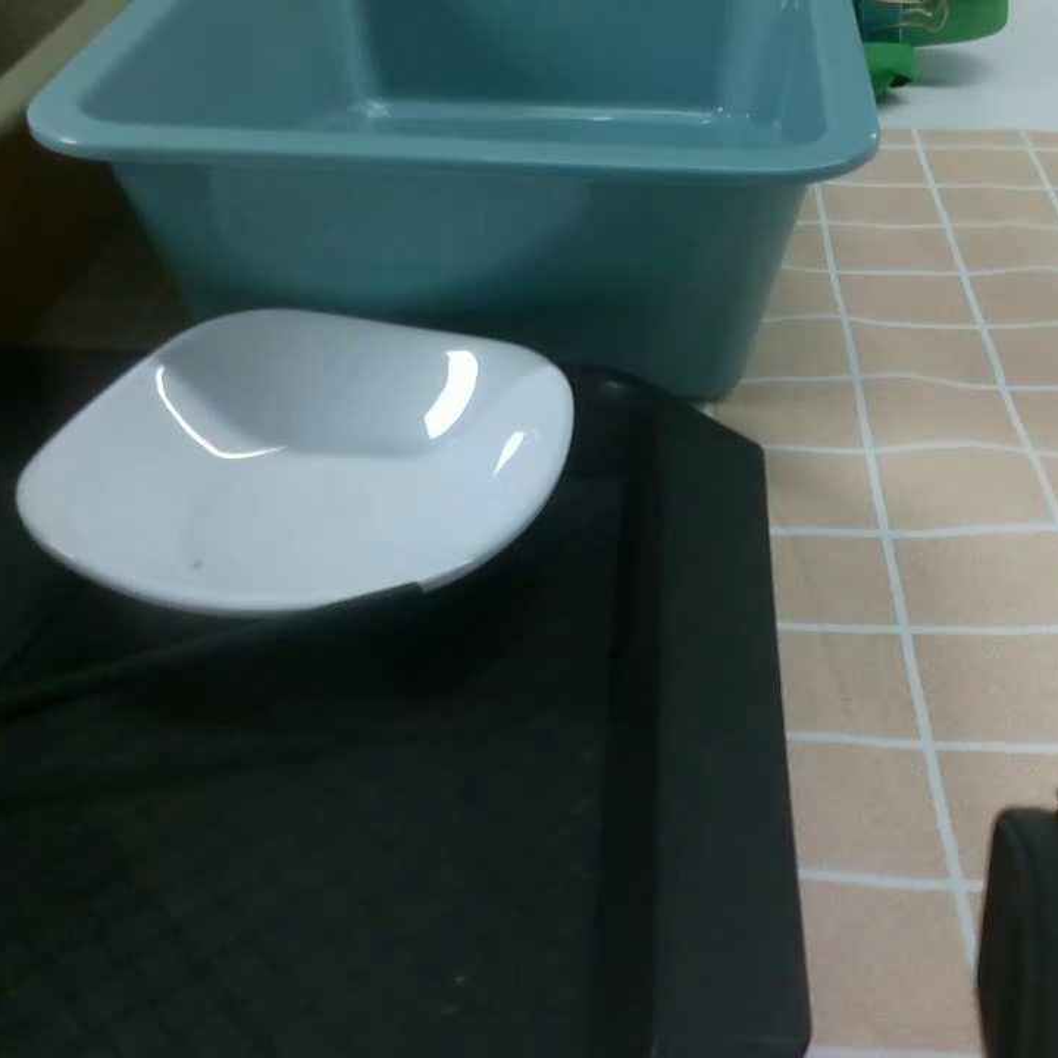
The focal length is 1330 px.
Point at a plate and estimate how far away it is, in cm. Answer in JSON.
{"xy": [300, 456], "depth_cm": 38.5}
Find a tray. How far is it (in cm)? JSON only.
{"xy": [373, 882], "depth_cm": 27.5}
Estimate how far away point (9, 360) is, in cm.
41.1
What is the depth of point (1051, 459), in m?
0.41
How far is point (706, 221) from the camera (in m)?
0.37
